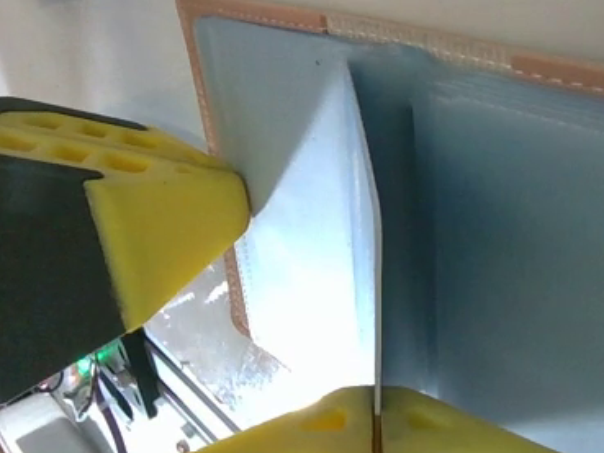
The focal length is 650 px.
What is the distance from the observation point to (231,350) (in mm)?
247

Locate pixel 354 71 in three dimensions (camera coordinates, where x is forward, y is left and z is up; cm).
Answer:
(11.1, -0.9, 2.7)

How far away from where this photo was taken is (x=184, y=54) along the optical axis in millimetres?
175

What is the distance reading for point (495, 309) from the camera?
11.1 centimetres

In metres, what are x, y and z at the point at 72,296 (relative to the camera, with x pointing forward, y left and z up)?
(0.145, 0.049, -0.015)

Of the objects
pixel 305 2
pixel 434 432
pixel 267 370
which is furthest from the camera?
pixel 267 370

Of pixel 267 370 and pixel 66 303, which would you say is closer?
pixel 66 303

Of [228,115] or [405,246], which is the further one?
[228,115]

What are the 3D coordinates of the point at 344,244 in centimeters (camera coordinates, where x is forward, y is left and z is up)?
(13.9, -0.9, -0.4)

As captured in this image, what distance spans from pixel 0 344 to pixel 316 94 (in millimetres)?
89

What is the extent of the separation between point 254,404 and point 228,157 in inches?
4.72

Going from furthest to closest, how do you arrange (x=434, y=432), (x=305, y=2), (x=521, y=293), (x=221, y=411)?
(x=221, y=411)
(x=305, y=2)
(x=521, y=293)
(x=434, y=432)

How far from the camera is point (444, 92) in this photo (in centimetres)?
9.9

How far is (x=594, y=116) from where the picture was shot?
82 millimetres

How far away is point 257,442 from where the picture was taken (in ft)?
0.25

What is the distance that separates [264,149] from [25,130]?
0.188 feet

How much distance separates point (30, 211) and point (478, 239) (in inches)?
3.56

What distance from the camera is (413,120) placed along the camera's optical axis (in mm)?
108

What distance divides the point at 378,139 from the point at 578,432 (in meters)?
0.06

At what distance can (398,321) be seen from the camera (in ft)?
0.41

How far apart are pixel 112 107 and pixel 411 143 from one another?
0.523 ft

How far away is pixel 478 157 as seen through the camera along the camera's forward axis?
0.10m

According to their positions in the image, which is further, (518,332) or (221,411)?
(221,411)
